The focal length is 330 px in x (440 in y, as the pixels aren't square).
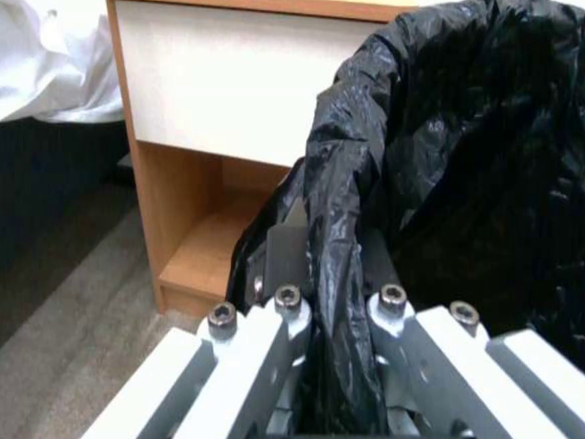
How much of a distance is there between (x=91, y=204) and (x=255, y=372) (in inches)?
38.96

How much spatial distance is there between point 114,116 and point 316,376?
56.8 centimetres

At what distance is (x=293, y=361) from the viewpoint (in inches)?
3.56

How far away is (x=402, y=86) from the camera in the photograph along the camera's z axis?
145 mm

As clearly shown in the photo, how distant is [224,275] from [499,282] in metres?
0.503

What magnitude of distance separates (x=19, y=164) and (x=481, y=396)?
56.2 centimetres

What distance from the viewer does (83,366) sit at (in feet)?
1.817

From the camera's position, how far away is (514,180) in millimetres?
185

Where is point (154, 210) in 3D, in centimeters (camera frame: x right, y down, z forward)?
(-24.1, -1.2, 56.9)

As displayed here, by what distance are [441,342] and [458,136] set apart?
124 millimetres

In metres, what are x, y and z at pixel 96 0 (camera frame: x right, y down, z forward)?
(-0.313, -0.262, 0.513)

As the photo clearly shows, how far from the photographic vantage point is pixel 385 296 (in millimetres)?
90

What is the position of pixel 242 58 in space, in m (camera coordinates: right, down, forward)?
(-0.063, -0.151, 0.406)

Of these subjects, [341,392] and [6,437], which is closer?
[341,392]

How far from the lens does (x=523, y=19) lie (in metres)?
0.148

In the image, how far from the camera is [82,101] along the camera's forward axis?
1.608 ft

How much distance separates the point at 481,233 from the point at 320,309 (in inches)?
6.02

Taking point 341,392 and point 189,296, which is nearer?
point 341,392

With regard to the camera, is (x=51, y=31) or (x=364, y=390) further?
(x=51, y=31)

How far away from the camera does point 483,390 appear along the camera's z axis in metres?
0.064

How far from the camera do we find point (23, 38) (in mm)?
321

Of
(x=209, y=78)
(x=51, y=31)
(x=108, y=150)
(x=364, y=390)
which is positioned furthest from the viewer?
(x=108, y=150)

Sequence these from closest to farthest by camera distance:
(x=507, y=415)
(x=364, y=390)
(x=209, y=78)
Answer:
(x=507, y=415) → (x=364, y=390) → (x=209, y=78)
